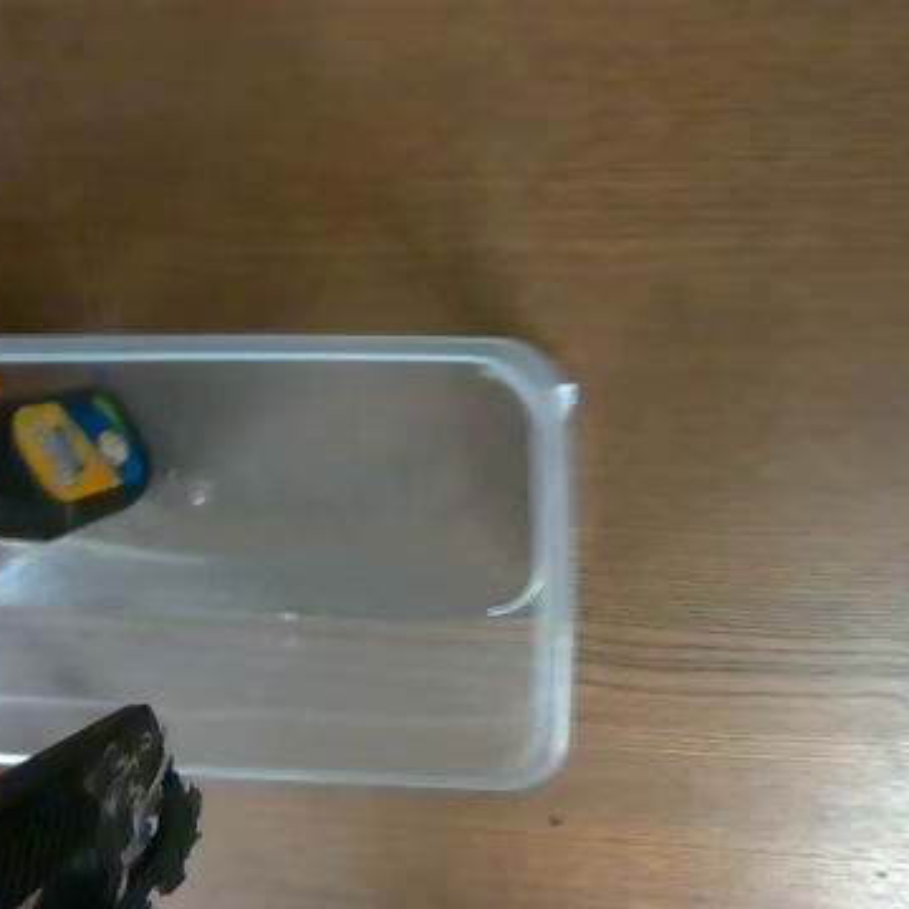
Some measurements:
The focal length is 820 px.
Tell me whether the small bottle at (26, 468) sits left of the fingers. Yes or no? Yes.
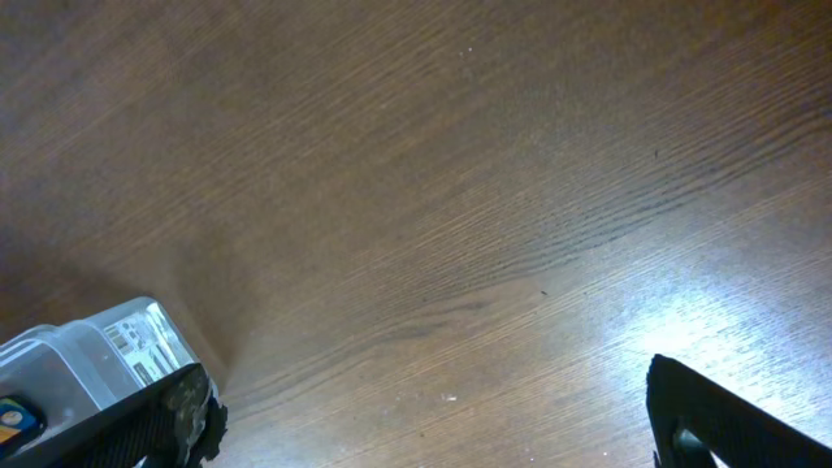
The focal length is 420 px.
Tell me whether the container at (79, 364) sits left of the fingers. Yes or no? Yes.
